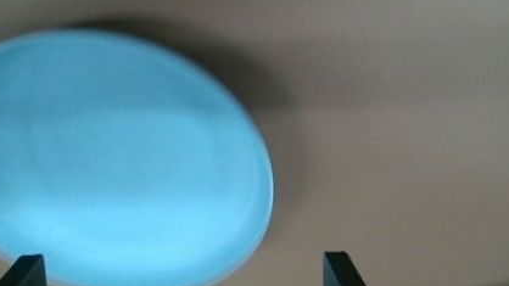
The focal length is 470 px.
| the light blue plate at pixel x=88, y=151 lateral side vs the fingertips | Left. |
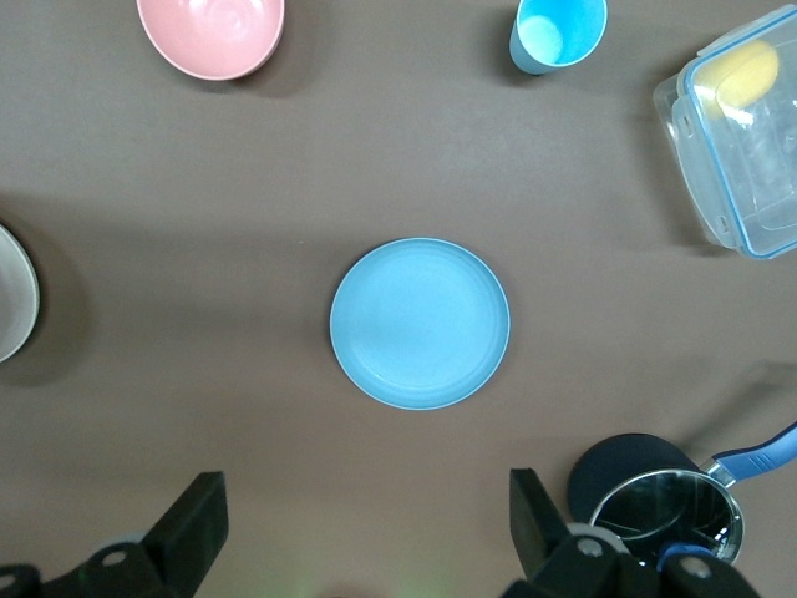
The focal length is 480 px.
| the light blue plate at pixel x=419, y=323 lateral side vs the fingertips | Right. |
